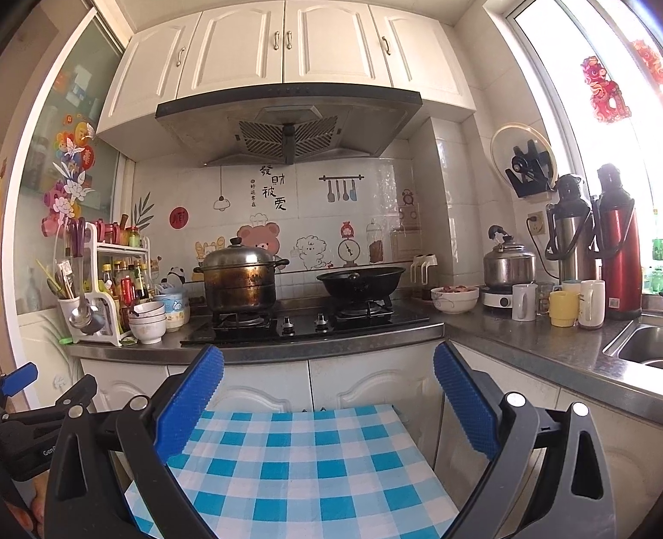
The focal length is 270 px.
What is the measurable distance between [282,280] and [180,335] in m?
0.541

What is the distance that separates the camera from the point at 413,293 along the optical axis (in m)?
1.185

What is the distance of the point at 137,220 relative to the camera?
1.061 m

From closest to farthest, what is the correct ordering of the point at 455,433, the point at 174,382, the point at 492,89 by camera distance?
the point at 174,382, the point at 455,433, the point at 492,89

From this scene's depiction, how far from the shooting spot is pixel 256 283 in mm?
819

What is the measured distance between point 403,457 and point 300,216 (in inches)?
40.25

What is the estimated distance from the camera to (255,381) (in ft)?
2.122

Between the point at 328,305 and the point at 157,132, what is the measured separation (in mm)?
1092

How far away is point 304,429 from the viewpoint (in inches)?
22.33

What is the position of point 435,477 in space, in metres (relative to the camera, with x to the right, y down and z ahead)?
(0.194, 0.387, 0.351)

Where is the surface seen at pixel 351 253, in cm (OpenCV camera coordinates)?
(9.1, -7.4, 121.7)

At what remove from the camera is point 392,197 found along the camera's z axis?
1.244 m

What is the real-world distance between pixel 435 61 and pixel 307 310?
1273mm

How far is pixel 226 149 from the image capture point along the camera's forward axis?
1.023 meters

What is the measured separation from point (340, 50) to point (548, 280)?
1186 millimetres

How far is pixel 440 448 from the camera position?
0.715 m

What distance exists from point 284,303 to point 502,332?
0.866 m

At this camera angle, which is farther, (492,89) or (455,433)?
(492,89)

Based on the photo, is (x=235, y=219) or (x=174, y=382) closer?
(x=174, y=382)

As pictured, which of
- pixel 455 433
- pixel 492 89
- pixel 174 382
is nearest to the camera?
pixel 174 382

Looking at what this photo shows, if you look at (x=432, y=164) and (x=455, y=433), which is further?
(x=432, y=164)

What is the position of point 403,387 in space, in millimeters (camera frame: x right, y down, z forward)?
(212, 346, 706)

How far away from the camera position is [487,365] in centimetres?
52.5
